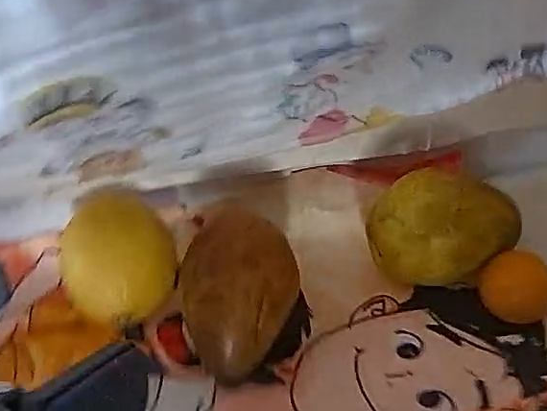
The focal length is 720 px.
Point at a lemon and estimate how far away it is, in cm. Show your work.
Pixel: (115, 247)
Edge pixels: (118, 193), (118, 326)
Span in the image = 326 - 193 = 133 px
True span ≈ 5.9 cm
Distance = focal length * true span / span in the image = 720 * 5.9 / 133 = 31.9 cm
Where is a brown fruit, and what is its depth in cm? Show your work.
Pixel: (238, 277)
Edge pixels: (197, 355), (272, 223)
Span in the image = sqrt((272 - 197)^2 + (355 - 223)^2) = 152 px
True span ≈ 6.4 cm
Distance = focal length * true span / span in the image = 720 * 6.4 / 152 = 30.3 cm
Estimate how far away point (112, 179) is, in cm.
30.2
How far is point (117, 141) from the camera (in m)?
0.281
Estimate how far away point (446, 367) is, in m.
0.300
